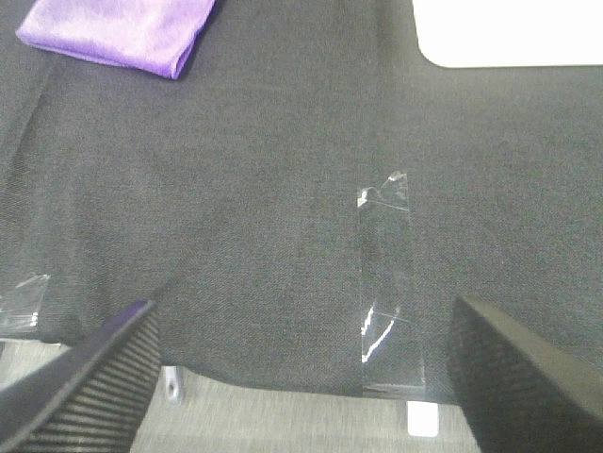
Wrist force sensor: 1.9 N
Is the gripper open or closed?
The gripper is open.
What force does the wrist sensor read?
The wrist force sensor reads 1.9 N.
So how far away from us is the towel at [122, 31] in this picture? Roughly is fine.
Approximately 506 mm
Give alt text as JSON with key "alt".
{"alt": "Wrist-camera view of a dark cloth with clear tape on it, a purple cloth at the top left and a white object at the top right"}
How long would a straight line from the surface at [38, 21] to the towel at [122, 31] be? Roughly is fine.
Approximately 95 mm
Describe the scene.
A dark grey cloth covers most of the view, with strips of clear tape near its lower edge. A folded purple cloth lies at the top left and part of a white object shows at the top right. Two ridged gripper fingers reach in from the bottom corners.
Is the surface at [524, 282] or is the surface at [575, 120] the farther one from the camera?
The surface at [575, 120]
